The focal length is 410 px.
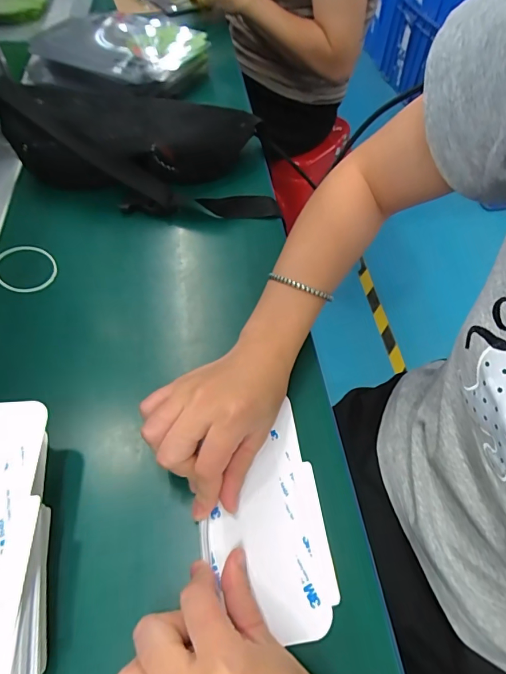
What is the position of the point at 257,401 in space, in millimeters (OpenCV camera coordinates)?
(3, 43, 274)

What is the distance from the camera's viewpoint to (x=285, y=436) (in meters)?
0.313

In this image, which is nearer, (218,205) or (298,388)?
(298,388)

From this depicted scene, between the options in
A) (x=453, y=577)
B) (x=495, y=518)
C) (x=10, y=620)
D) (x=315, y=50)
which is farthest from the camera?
(x=315, y=50)

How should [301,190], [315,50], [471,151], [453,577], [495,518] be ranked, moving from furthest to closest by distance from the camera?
1. [301,190]
2. [315,50]
3. [453,577]
4. [495,518]
5. [471,151]

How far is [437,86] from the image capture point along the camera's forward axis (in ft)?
0.850

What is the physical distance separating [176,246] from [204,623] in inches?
12.80

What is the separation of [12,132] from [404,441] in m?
0.511

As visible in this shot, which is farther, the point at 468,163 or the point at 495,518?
the point at 495,518

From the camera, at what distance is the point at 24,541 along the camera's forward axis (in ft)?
0.751

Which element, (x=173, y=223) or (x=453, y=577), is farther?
(x=173, y=223)

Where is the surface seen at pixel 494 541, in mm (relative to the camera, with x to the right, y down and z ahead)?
(176, 149, 298)

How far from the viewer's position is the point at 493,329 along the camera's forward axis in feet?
0.796

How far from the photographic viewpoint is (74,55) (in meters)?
0.541

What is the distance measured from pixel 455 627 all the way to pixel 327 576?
0.520 feet

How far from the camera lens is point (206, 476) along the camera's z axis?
0.260m

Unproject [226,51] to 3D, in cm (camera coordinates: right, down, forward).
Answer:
(-5.0, -55.4, 76.6)

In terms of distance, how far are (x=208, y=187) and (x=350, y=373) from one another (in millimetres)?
879

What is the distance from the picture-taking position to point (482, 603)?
0.324 m

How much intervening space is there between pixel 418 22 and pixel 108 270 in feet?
6.469

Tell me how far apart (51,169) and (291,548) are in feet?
1.421

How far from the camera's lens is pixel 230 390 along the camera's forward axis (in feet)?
0.899

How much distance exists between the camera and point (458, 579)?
0.335 m
